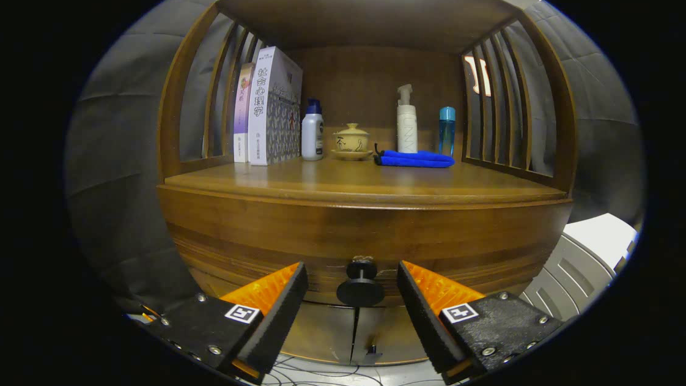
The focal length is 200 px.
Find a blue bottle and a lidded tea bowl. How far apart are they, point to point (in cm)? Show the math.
Blue bottle: pixel (447, 130), depth ≈ 38.0 cm
Lidded tea bowl: pixel (351, 140), depth ≈ 37.0 cm
Offset in the image plane ≈ 20.6 cm
Depth offset = 38.0 - 37.0 = 1.0 cm
Total distance = √(offset in the image plane² + depth offset²) = √(20.6² + 1.0²) = 20.6 cm
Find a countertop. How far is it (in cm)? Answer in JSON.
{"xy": [359, 183], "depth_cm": 20.2}
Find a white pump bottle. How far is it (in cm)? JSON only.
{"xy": [406, 123], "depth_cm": 39.4}
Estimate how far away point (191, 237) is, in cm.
18.5
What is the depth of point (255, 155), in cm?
29.9
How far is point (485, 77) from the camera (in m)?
0.32
